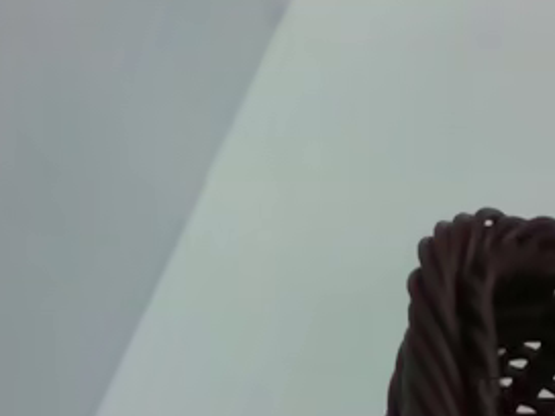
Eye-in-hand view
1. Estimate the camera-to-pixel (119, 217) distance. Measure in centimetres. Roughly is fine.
~57 centimetres
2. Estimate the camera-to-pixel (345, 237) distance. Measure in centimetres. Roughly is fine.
~59 centimetres
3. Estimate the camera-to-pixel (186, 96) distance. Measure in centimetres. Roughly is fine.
~62 centimetres
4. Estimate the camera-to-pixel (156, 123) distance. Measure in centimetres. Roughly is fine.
~60 centimetres
